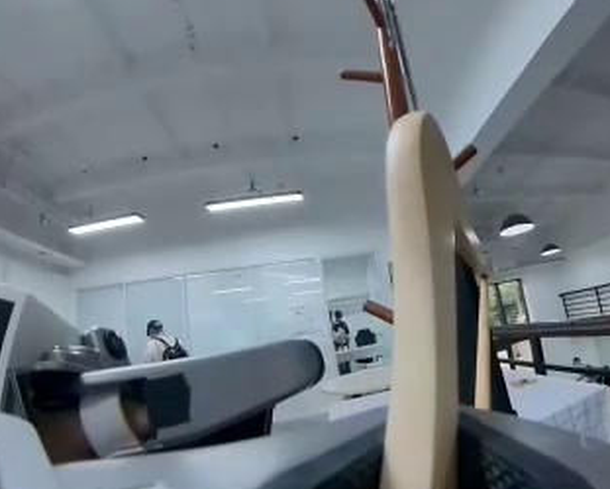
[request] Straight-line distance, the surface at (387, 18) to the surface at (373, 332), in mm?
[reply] Around 4787 mm.
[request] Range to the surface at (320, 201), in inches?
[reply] It's roughly 198.4 in from the lens.
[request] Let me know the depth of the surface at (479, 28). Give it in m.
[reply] 1.309 m, roughly.
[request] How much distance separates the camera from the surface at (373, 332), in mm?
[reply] Looks like 4736 mm.
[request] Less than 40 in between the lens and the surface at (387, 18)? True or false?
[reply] true
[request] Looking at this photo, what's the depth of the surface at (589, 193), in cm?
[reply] Estimated at 388.9 cm.
